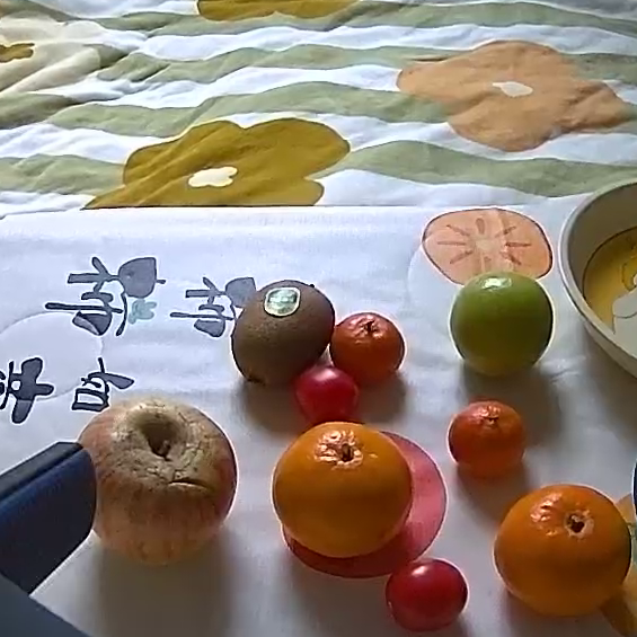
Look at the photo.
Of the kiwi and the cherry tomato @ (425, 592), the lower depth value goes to the cherry tomato.
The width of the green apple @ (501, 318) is 53 millimetres.
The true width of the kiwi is 59 millimetres.
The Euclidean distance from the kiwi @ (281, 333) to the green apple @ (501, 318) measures 112 millimetres.
